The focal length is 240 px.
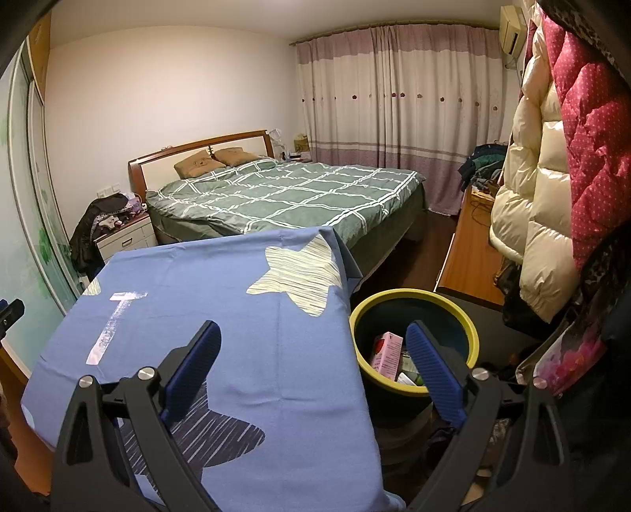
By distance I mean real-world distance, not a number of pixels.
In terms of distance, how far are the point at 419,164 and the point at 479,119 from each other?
3.275 feet

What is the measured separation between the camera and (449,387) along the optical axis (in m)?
0.07

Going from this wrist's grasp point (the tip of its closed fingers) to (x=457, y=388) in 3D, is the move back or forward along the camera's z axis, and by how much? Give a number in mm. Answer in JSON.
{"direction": "back", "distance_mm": 64}

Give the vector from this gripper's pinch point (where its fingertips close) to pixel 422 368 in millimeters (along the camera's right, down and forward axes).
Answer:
(49, 13, -36)

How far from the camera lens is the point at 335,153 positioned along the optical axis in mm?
3215

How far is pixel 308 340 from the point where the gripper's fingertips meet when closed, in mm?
199

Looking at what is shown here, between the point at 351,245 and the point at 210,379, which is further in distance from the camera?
the point at 351,245

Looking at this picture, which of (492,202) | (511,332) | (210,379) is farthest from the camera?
(492,202)

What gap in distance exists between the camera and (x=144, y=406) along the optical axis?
0.168ft

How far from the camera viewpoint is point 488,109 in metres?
1.81

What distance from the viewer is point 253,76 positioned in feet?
8.27

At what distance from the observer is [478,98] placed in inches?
71.15

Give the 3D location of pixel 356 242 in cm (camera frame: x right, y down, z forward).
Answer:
(19.9, -7.3, 108.8)

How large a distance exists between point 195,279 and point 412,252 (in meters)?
1.93

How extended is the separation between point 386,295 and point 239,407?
33.3 centimetres

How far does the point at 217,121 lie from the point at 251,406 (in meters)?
3.05

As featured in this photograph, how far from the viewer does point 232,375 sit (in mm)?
266

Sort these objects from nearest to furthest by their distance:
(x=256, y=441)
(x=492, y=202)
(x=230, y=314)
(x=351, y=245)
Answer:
(x=256, y=441)
(x=230, y=314)
(x=351, y=245)
(x=492, y=202)

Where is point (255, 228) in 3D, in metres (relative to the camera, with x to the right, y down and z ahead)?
(-0.260, -0.138, 1.090)

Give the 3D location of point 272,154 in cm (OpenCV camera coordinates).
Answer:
(-56.0, -144.9, 314.5)

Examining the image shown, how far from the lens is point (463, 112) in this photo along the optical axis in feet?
6.51

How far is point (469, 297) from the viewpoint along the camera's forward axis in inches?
23.67

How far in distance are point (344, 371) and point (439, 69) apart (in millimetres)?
3167

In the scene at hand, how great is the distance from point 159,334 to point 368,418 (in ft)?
1.08

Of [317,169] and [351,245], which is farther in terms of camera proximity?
[317,169]

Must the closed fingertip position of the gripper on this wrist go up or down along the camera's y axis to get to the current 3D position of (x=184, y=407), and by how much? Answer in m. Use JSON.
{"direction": "down", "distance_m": 0.020}

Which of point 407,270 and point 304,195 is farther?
point 407,270
